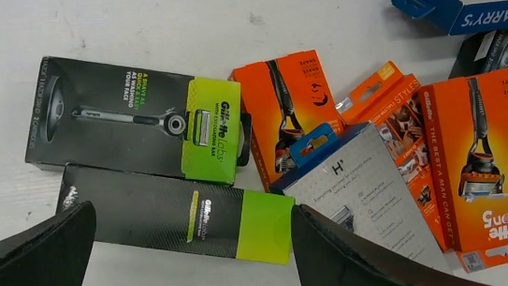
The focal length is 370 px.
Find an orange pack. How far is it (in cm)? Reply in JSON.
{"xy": [286, 95], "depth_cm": 38.7}
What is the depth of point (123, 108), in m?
0.327
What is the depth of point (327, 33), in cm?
43.4
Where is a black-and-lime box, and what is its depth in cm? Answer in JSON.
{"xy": [153, 212], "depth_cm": 27.6}
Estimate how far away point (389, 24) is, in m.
0.450
